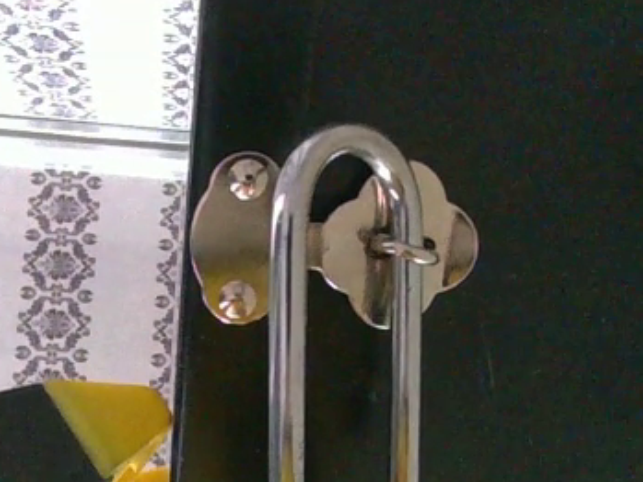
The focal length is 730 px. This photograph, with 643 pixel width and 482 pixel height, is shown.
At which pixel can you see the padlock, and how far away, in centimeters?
[282, 354], 9.5 centimeters

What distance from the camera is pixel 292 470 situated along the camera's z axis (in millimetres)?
94

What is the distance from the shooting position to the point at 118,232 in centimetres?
73.7

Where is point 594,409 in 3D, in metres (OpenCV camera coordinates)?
(0.048, 0.030, 0.129)

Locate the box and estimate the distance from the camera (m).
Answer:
(544,59), 0.120 m

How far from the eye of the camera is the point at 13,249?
0.71 m

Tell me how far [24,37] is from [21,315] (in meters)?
0.27

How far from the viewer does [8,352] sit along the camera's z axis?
0.68 meters

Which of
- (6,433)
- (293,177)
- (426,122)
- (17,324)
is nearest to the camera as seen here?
(293,177)

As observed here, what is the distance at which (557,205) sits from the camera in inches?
4.89

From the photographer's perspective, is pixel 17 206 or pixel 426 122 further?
pixel 17 206

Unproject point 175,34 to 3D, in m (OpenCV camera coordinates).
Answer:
(-0.114, -0.160, 0.576)

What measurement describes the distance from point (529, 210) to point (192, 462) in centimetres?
6.9

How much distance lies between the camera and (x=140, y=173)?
2.482 ft

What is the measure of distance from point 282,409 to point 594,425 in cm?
6.5

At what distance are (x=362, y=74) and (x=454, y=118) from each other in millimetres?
17

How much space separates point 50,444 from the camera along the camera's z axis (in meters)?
0.19

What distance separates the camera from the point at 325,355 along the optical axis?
0.383 ft

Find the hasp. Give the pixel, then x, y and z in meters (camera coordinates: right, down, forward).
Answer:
[452,252], at (0.021, 0.002, 0.118)
